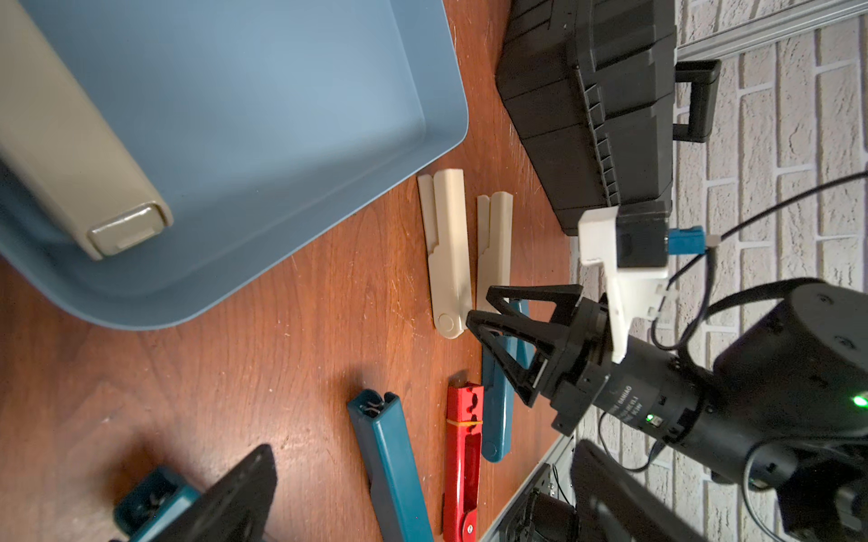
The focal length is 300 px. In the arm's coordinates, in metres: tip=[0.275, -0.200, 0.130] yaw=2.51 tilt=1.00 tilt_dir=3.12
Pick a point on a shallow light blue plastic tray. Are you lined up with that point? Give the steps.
Shallow light blue plastic tray: at (275, 108)
Spot straight below the gripper: (257, 380)
Offset right in the picture ≈ 0.005 m
Offset up in the picture ≈ 0.145 m
Picture right, in the arm's axes = (cos(yaw), sin(yaw)) = (cos(2.51), sin(2.51)) = (-0.807, 0.590)
Picture up, in the arm's axes = (-sin(yaw), cos(yaw)) = (-0.590, -0.807)
Move = offset right * picture right + offset up * picture up = 0.005 * (-0.807, 0.590) + 0.145 * (-0.590, -0.807) = (-0.090, -0.114) m
New position = tip + move = (0.275, -0.200) + (-0.090, -0.114) = (0.185, -0.314) m
Distance to move = sqrt((-0.090)^2 + (-0.114)^2) = 0.145 m
Lined up (within 0.02 m)? 0.145 >= 0.02, so no
